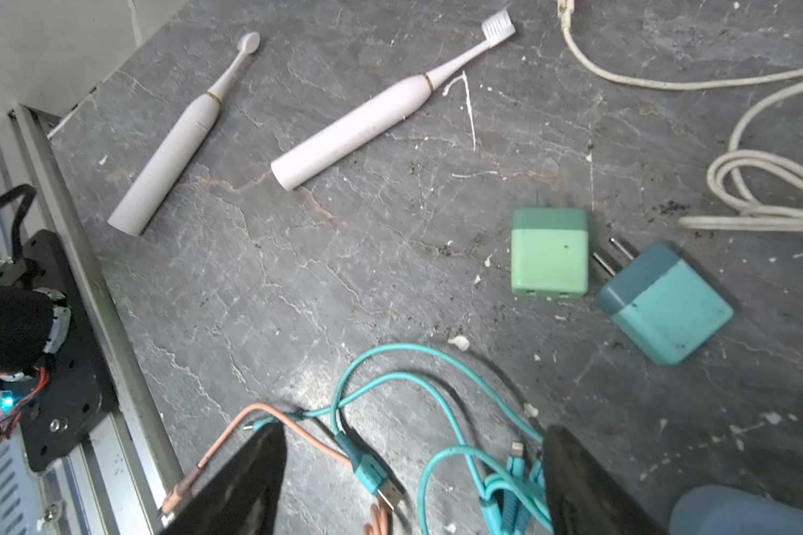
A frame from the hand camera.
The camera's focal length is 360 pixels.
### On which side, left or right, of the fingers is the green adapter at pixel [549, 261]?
Should be right.

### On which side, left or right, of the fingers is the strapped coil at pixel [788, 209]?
Should be right.

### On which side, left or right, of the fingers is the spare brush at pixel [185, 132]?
Should be left.

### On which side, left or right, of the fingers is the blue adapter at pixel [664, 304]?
Should be right.

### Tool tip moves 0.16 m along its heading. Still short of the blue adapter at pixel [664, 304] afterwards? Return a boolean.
false

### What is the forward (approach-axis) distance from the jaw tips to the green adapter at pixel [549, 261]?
10.8 cm.

